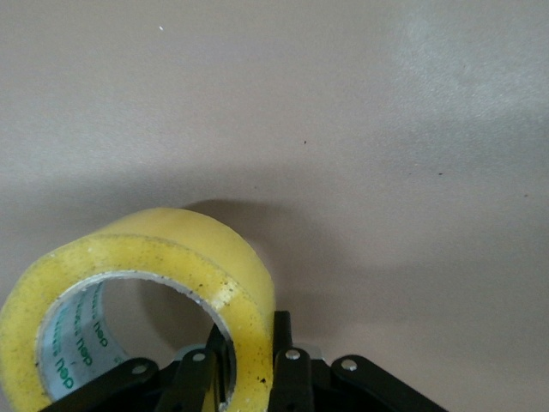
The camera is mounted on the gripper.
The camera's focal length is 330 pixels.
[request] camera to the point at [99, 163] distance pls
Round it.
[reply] About 8 inches from the camera.
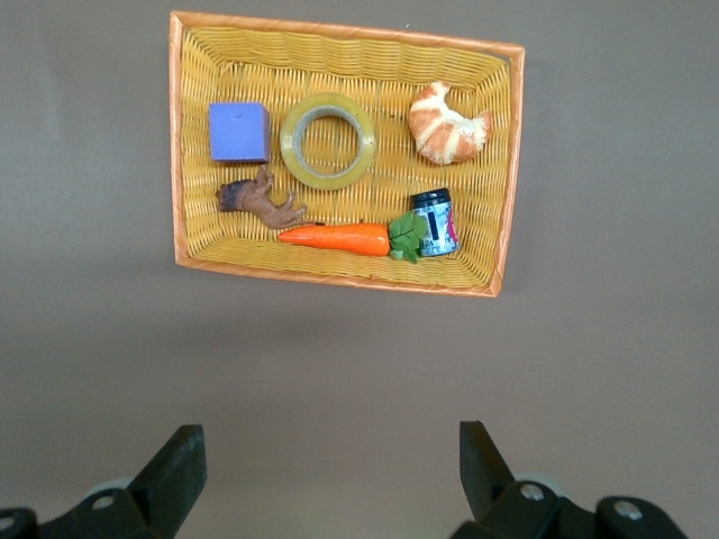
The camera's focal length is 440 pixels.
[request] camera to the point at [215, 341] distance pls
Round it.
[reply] About 24 inches from the camera.
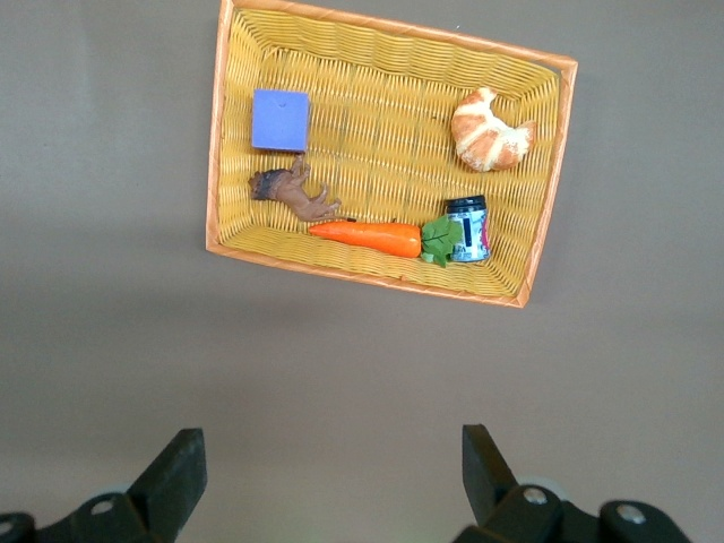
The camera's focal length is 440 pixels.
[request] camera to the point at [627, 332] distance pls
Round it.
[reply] About 24 inches from the camera.
